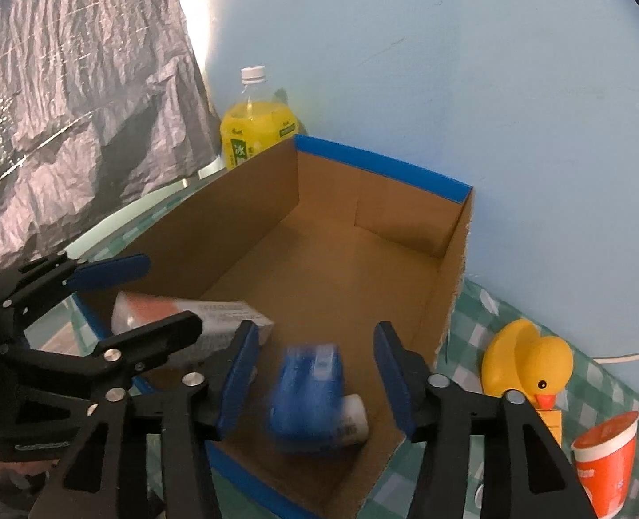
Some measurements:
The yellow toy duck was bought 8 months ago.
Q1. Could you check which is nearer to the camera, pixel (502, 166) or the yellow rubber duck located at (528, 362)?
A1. The yellow rubber duck located at (528, 362).

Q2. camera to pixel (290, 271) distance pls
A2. 309 mm.

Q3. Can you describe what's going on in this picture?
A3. Black gripper fingers with blue pads reach over an open cardboard box that holds a whitish container and a blurry blue item with a white end. The box rests on a green and white checked cloth against a pale blue wall. Around it are a bottle of yellow liquid, a yellow toy duck and an orange and white cup, with a crinkled silvery sheet at the upper left.

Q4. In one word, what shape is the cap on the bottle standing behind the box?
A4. Cylindrical

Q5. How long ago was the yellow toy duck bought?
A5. 8 months ago

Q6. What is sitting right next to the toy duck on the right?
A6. An orange and white cup is next to the duck.

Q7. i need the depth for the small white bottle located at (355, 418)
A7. 163 mm.

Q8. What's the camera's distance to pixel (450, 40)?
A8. 170 mm.

